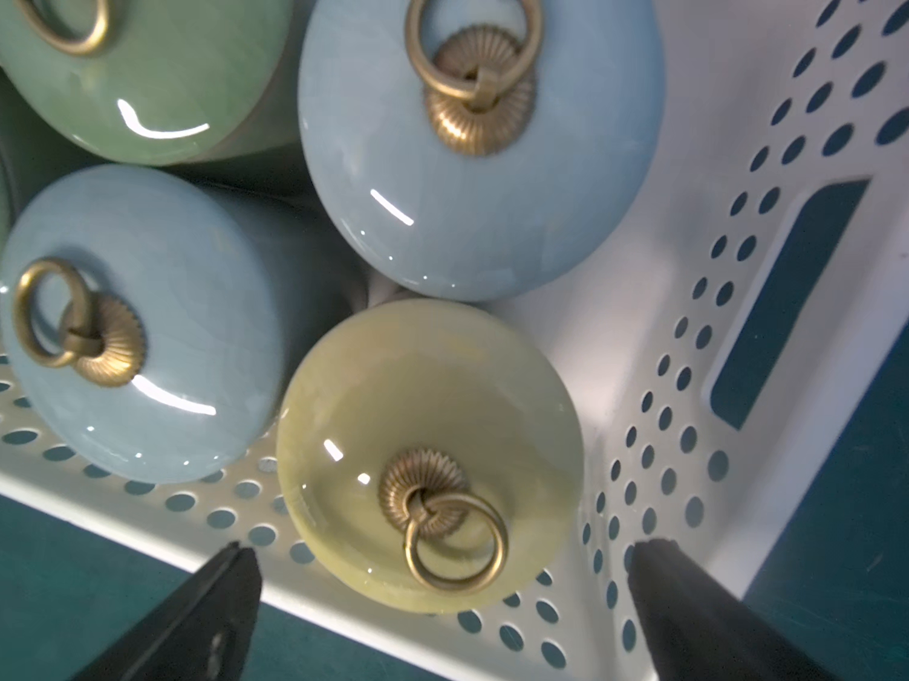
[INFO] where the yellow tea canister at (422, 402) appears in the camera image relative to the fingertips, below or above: Above.
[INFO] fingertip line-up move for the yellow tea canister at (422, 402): Left 4 mm, up 34 mm.
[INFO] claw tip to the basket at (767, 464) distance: 95 mm.
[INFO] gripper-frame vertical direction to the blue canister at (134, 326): Up.
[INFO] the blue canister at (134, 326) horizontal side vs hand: Left.
